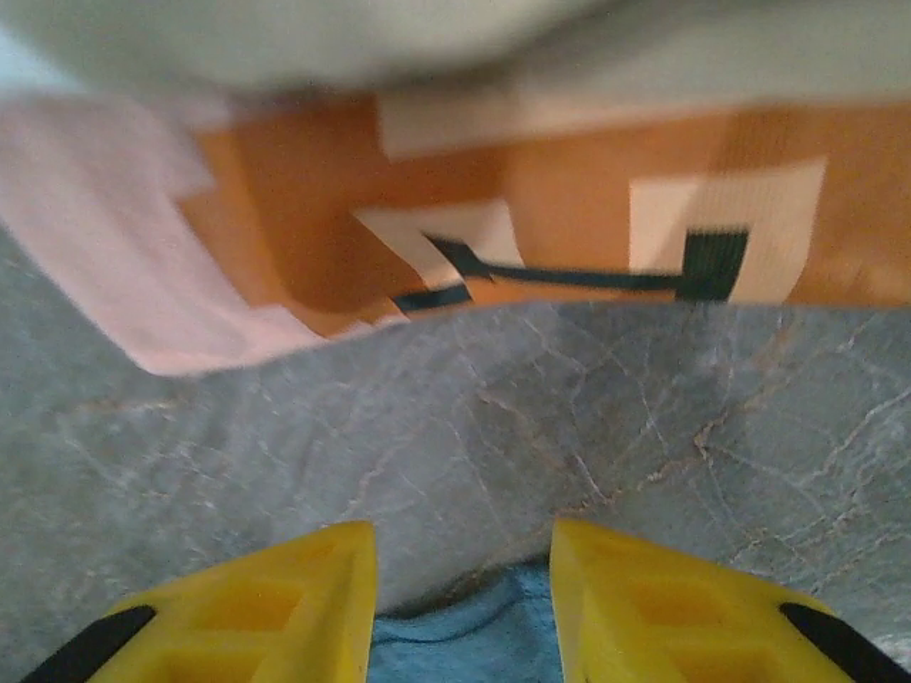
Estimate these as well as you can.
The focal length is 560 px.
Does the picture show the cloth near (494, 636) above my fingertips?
no

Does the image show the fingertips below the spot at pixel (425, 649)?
no

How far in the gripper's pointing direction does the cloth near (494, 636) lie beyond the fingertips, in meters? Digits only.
0.020

